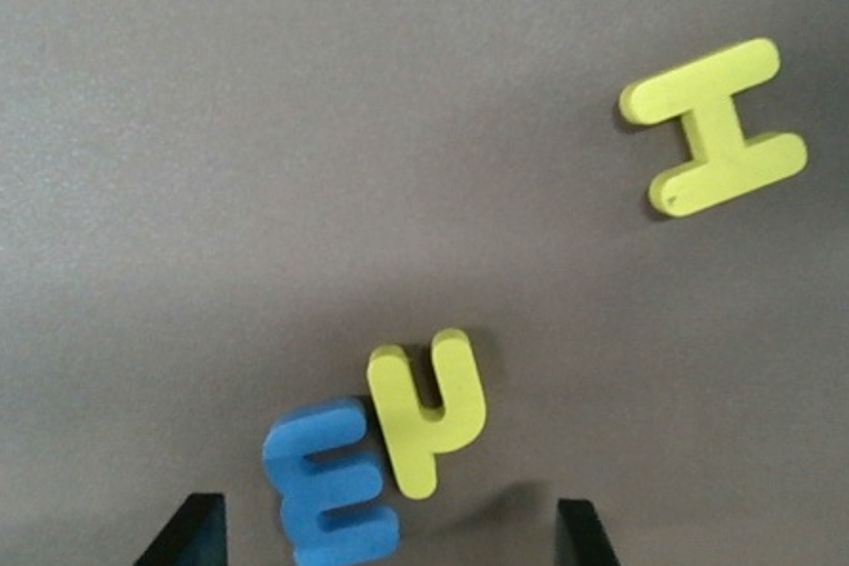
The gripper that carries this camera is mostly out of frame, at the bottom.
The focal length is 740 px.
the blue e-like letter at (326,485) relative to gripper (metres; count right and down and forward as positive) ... -0.014, -0.015, -0.002
